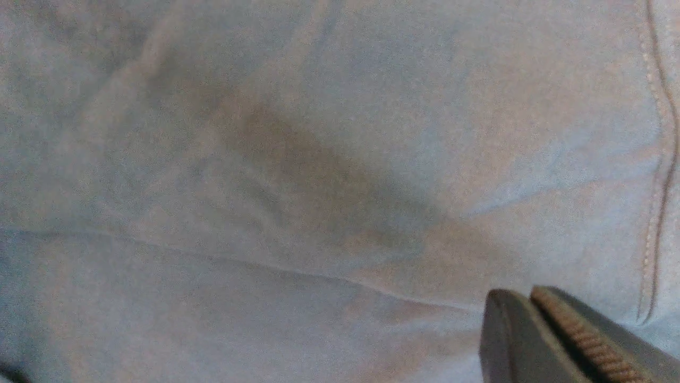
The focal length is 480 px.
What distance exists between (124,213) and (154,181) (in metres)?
0.015

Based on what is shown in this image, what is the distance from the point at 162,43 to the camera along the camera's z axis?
0.140 metres

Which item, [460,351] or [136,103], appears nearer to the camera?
[136,103]

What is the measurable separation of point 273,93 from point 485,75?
0.065 meters

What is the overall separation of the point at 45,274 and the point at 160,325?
4.0 cm

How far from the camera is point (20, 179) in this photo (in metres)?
0.147

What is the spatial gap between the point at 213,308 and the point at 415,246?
0.241 ft

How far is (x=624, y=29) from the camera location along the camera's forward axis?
0.148 meters

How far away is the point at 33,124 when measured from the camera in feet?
0.467

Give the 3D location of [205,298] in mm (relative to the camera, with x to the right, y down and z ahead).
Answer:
(-50, 34, 167)

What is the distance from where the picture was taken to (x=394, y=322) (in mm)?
176

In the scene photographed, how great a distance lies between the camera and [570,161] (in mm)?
158

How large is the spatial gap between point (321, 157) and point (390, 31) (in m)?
0.043

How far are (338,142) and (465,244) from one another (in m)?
0.057

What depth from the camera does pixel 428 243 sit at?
165 millimetres

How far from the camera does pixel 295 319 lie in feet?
0.565

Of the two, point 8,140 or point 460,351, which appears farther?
point 460,351

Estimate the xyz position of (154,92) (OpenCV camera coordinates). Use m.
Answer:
(-0.058, -0.032, 0.144)

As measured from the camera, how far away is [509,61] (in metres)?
0.148

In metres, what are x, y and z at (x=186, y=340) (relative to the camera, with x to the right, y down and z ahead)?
(-0.058, 0.050, 0.172)
